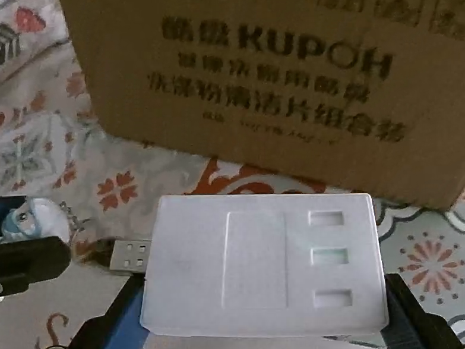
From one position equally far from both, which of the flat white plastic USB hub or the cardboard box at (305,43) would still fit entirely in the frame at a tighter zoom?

the flat white plastic USB hub

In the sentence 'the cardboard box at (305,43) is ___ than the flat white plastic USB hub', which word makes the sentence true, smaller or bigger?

bigger

